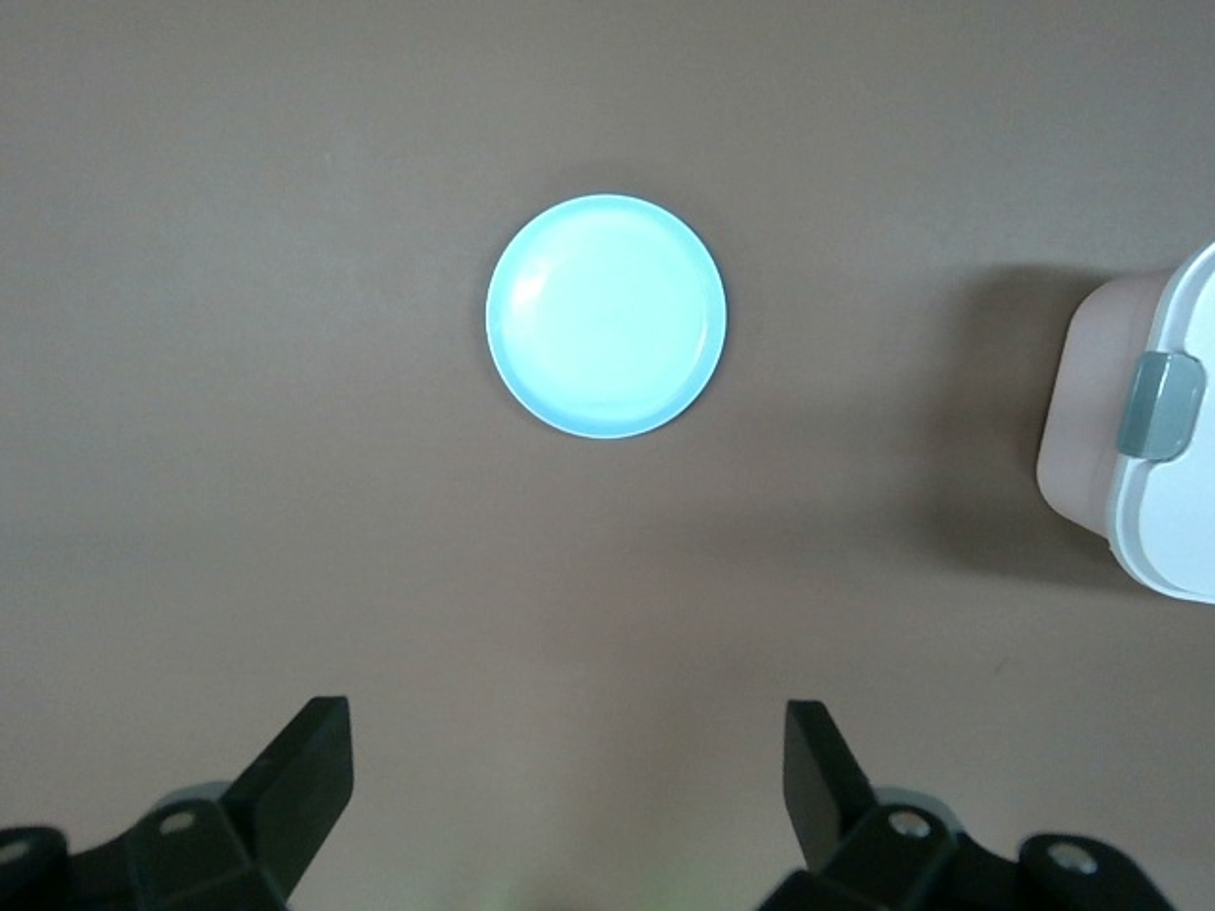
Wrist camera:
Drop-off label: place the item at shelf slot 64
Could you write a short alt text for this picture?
A robot gripper's black fingers reach over a plain surface with a round light-blue dish and a pale lidded container.
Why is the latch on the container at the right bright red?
The latch isn't red; it's a grey-green colour.
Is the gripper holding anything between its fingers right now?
No, the gripper's fingers are open with nothing between them.
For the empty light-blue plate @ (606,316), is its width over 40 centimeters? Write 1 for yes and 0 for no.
0
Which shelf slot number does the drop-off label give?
Slot 64
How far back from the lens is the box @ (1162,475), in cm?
45.1
